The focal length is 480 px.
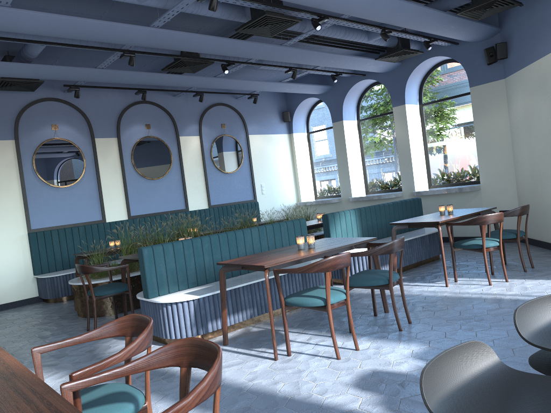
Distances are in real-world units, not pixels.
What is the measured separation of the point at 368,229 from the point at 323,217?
2.73 feet

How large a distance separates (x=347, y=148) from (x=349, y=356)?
7.25 m

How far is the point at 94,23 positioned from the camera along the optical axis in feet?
17.5

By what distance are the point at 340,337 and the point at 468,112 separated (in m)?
6.21

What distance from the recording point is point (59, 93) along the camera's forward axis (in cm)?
825

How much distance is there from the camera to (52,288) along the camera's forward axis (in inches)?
296

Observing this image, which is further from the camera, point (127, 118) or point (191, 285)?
point (127, 118)

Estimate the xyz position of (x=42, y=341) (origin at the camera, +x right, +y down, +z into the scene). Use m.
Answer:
(-2.57, 1.49, 5.26)

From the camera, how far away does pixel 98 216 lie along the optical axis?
8.55m

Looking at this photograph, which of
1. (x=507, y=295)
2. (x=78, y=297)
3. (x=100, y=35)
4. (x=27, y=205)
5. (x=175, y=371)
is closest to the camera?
(x=175, y=371)

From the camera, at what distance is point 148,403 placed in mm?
2254

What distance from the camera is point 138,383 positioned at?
3.64 meters

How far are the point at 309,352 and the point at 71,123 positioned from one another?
21.2ft

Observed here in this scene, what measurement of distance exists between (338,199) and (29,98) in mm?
6328

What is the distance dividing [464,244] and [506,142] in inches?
127

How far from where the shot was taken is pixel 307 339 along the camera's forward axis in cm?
421

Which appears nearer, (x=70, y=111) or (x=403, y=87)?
(x=70, y=111)

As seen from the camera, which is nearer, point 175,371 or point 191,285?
point 175,371

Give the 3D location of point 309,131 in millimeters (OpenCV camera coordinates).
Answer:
(837, -1868, 11872)

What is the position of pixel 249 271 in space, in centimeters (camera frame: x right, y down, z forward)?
(-29, 73, 537)

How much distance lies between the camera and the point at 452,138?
9062mm

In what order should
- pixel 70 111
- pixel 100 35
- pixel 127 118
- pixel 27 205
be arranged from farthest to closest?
pixel 127 118
pixel 70 111
pixel 27 205
pixel 100 35

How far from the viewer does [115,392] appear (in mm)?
2243
